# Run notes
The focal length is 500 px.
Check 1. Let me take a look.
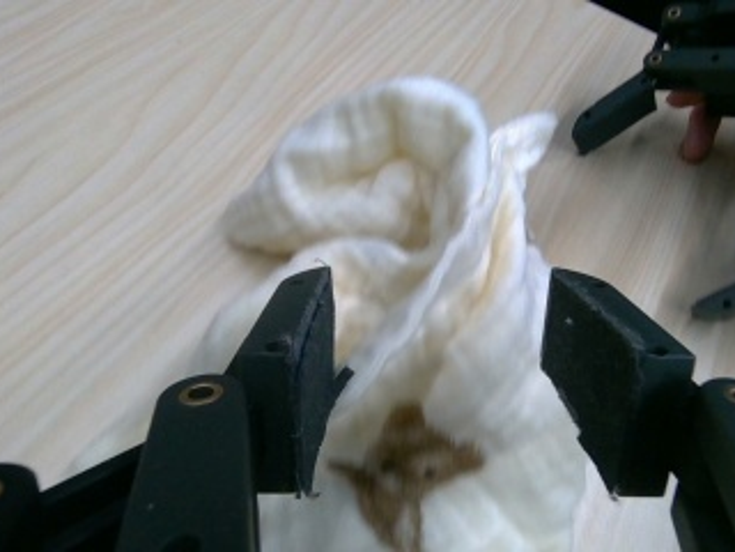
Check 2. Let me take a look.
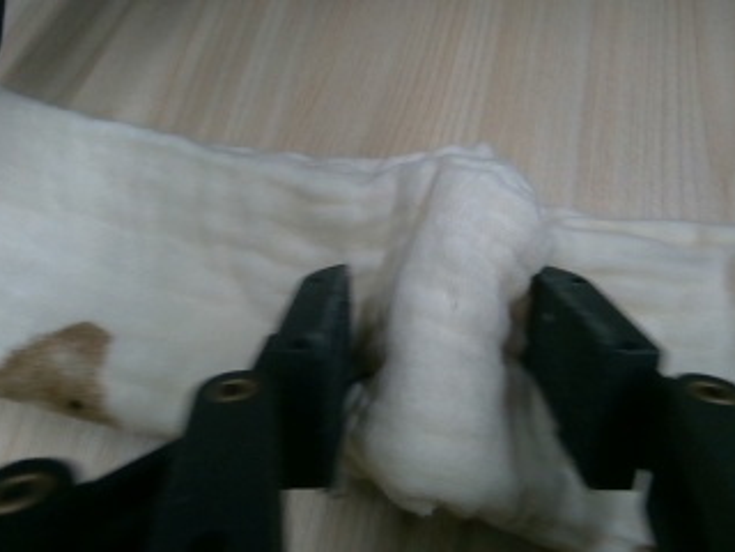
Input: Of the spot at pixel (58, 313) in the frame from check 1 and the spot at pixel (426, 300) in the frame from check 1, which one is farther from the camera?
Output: The spot at pixel (58, 313) in the frame from check 1 is further.
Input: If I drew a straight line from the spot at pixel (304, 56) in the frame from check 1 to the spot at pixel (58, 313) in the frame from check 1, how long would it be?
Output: It's about 7 inches.
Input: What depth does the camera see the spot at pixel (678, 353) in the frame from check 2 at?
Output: 4 inches from the camera.
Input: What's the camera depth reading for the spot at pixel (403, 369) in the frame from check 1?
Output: Roughly 5 inches from the viewpoint.
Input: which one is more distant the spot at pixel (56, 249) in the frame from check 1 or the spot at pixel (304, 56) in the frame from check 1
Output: Looks like the spot at pixel (304, 56) in the frame from check 1.
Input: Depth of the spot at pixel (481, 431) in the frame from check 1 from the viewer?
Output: I'd say 5 inches.
